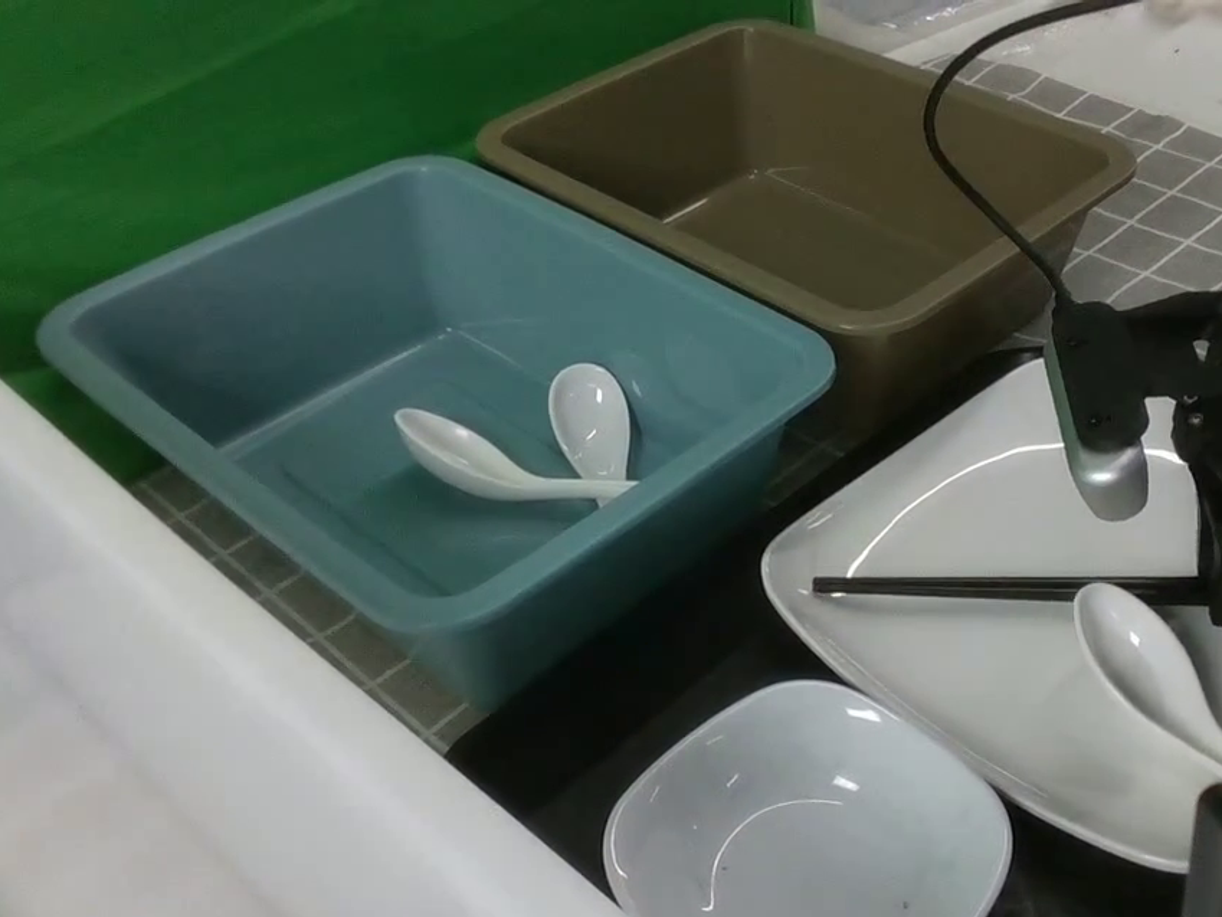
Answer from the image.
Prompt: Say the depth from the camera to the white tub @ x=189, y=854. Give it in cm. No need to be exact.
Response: 47 cm

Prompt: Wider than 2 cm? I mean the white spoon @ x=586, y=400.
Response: yep

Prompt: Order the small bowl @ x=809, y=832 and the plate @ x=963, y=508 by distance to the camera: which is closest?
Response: the small bowl

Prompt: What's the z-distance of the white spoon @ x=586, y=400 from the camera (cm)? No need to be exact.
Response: 64 cm

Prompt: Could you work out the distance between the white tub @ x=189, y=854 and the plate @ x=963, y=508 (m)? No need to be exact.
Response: 0.34 m

